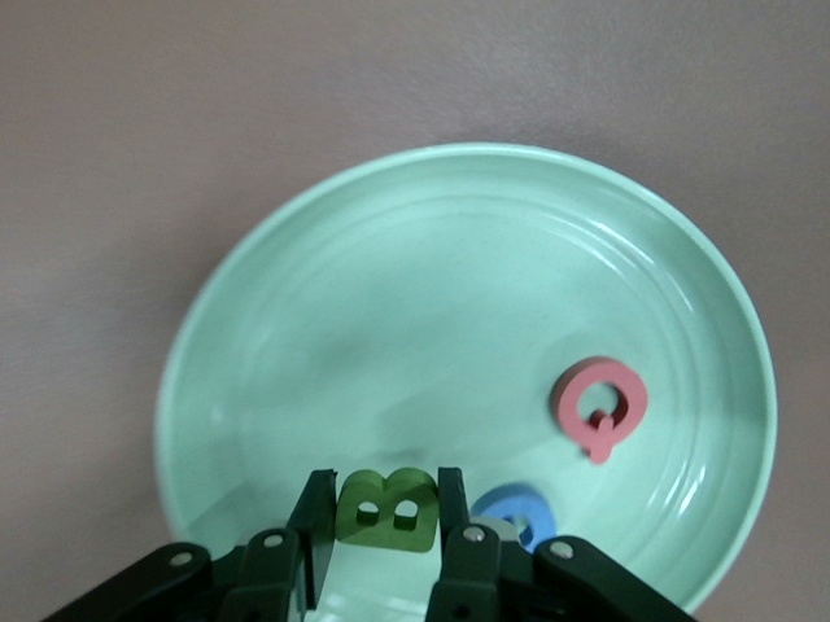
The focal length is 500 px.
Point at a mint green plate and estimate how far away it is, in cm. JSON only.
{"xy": [396, 323], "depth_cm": 17.3}
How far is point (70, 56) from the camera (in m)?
0.15
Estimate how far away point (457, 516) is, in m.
0.13
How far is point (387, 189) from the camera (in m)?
0.15
